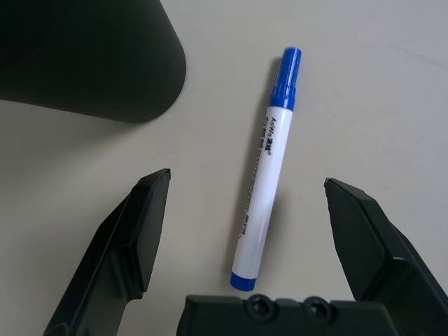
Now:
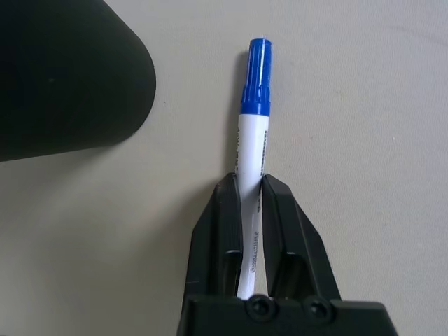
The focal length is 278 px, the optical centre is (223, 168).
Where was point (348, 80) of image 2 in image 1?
[352, 88]
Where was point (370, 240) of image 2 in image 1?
hidden
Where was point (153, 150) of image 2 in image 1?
[183, 133]
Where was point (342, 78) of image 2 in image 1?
[348, 87]
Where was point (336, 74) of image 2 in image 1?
[343, 83]
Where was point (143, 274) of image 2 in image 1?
[161, 242]
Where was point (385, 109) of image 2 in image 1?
[382, 115]
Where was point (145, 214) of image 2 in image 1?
[169, 188]
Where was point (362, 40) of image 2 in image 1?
[366, 57]
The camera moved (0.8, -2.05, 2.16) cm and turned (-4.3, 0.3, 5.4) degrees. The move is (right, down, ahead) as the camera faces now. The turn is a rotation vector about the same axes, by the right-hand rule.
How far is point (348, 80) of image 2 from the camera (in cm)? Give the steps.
Same point in image 1: (352, 88)
Lens distortion: small
Without the rotation = (352, 88) rotated by (4.3, -0.3, -5.4) degrees = (344, 53)
Disparity in y = 53 - 80 = -27 px
Pixels from centre = 53 - 168 = -115 px
Depth = (focal length * move down - pixels from centre * move ahead) / disparity = (278 * (-2.05) - (-115) * 2.16) / (-27) = (-569.9 - (-248.4)) / (-27) = -321.5 / (-27) = 11.9 cm
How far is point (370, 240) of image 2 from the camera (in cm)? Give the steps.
Same point in image 1: hidden, so can't triangulate
Estimated depth ~ 12.8 cm
